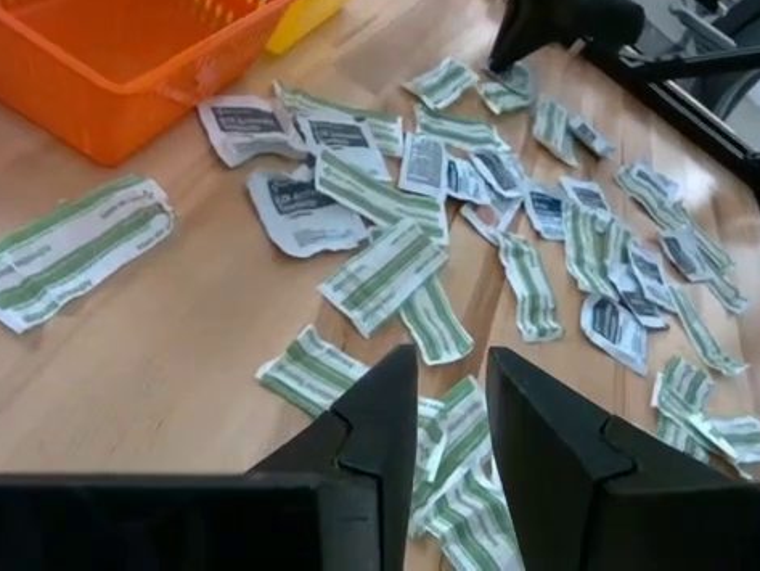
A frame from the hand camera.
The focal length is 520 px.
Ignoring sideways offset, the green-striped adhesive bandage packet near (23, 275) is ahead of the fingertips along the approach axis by 8.4 cm.
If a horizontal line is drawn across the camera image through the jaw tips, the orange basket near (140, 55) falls above it.
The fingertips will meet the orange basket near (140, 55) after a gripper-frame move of 15.3 cm left, 7.7 cm up and 20.8 cm forward.
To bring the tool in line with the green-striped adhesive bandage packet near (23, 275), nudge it left.
